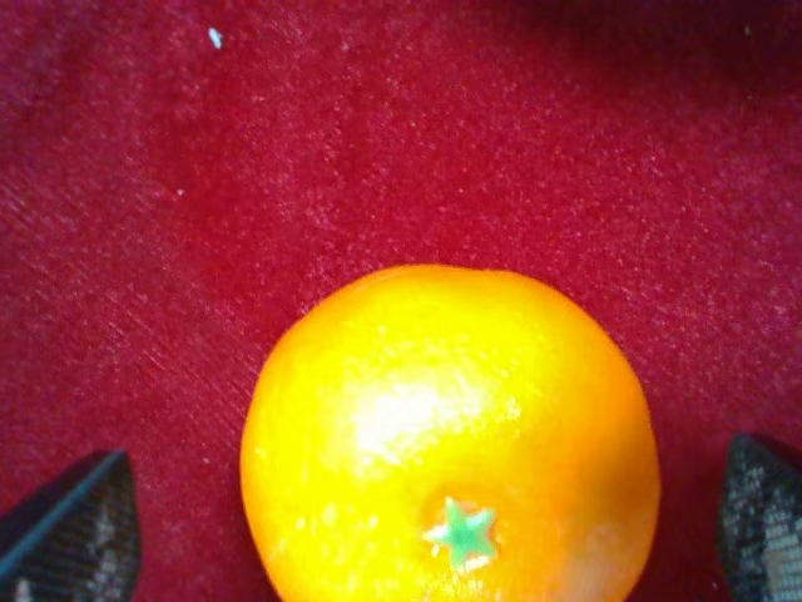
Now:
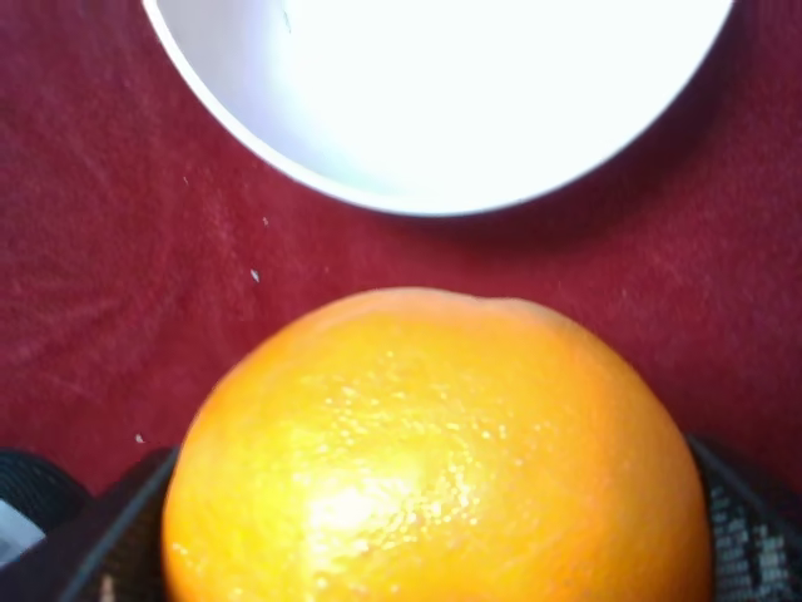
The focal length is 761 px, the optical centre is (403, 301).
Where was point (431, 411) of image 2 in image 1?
moved
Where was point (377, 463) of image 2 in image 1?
moved
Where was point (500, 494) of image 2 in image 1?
moved
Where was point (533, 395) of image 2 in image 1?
moved
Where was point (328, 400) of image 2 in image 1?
moved
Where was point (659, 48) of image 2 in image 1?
out of view
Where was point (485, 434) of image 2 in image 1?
moved
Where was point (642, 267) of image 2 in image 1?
out of view
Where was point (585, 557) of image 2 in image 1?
moved
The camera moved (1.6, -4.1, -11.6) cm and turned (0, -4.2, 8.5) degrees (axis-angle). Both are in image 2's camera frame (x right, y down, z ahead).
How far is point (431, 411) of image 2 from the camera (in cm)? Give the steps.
Same point in image 1: it moved, so can't triangulate
Depth by eye ~ 8.0 cm
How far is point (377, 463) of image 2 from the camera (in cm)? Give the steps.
Same point in image 1: it moved, so can't triangulate
Depth by eye ~ 7.7 cm
